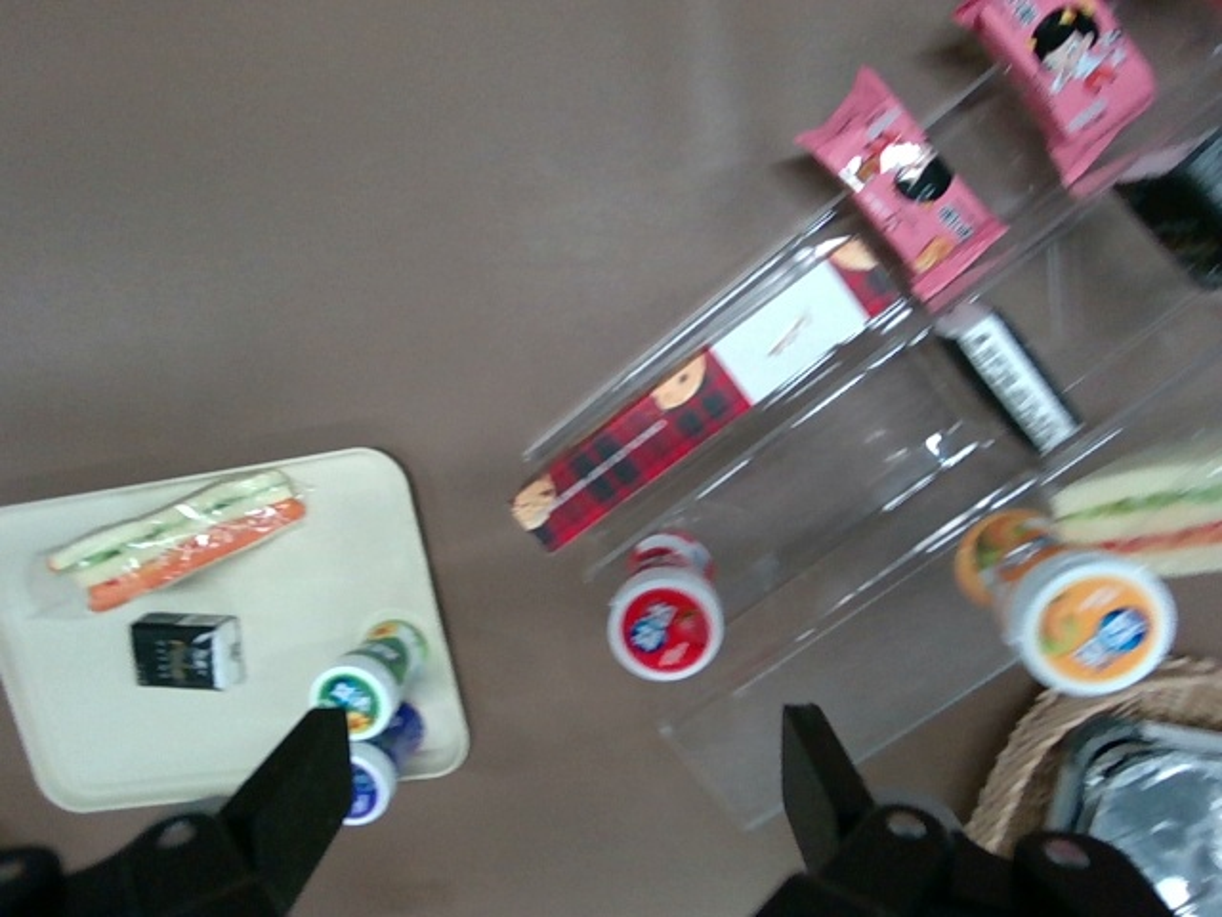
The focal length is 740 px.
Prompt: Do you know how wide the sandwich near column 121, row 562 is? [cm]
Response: Around 4.7 centimetres, I'd say.

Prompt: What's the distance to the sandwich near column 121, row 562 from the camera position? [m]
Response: 0.484 metres.

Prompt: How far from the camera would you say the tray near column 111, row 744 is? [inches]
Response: 24.1 inches, roughly.

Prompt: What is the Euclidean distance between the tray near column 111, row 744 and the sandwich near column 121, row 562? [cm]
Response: Roughly 23.4 centimetres.

